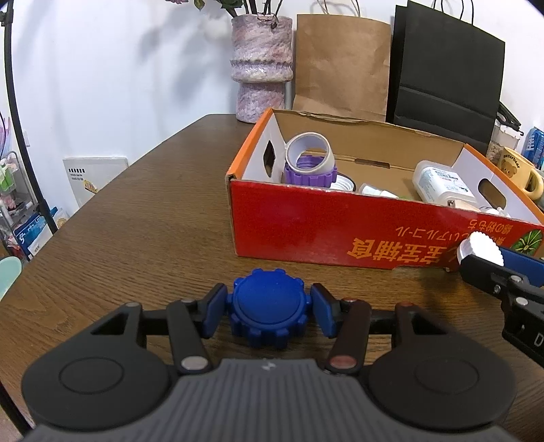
which one is more distant the wooden table located at (135,220) or the blue toothed cap located at (268,311)
(A) the wooden table
(B) the blue toothed cap
Answer: A
Jaw opening for the blue toothed cap located at (268,311)?
(A) 0.7 inches
(B) 1.1 inches
(C) 1.7 inches
(D) 2.7 inches
Answer: C
what is distance of the red cardboard box located at (305,220) to the camera
(A) 3.9 inches
(B) 6.9 inches
(C) 11.9 inches
Answer: B
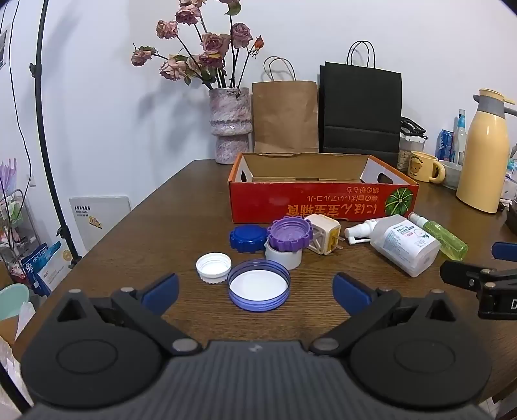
which one is more distant the dark wooden table located at (168,207) or the brown paper bag located at (284,116)
(A) the dark wooden table
(B) the brown paper bag
Answer: B
what is distance of the purple ridged cap located at (291,233) to the camera
(A) 7.8 inches
(B) 11.3 inches
Answer: B
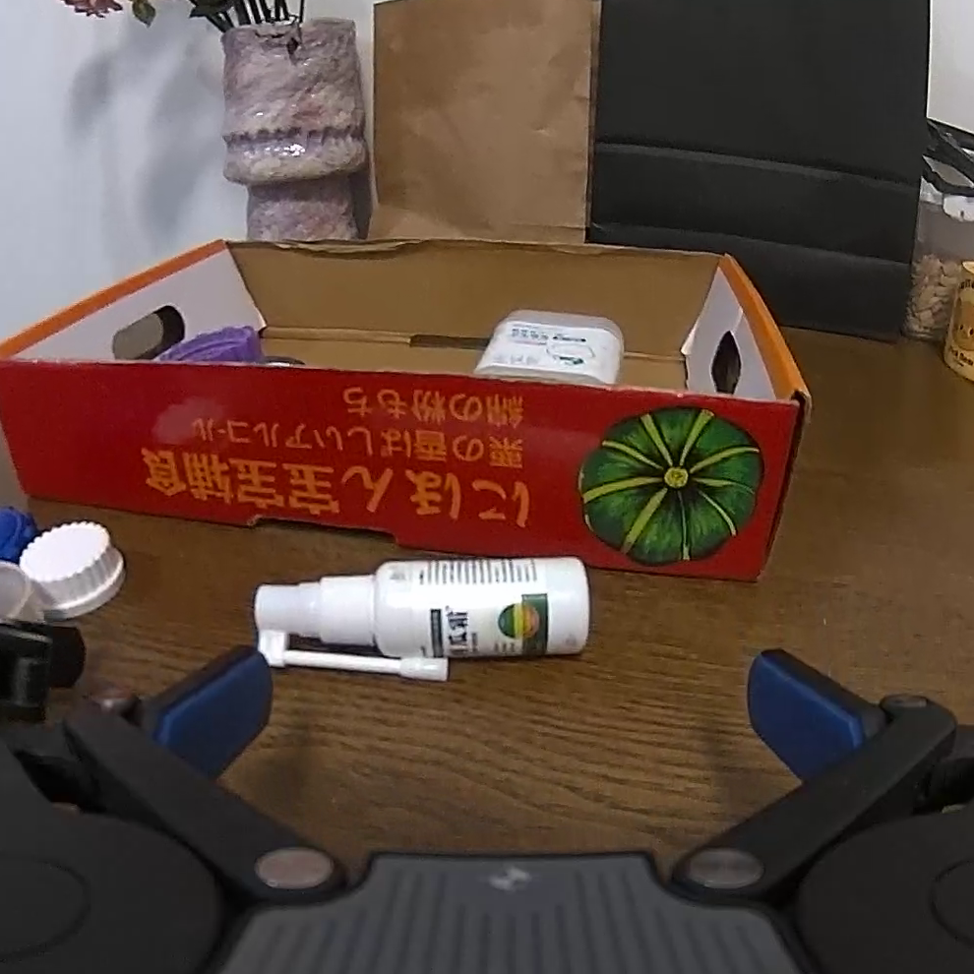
which one is more distant the brown paper bag located at (479,117) or the black paper bag located at (765,97)
(A) the black paper bag
(B) the brown paper bag
Answer: B
what is distance of the white spray bottle located at (440,606) to the camera
(A) 8.1 inches
(B) 17.9 inches
(C) 39.4 inches
(D) 3.7 inches
Answer: A
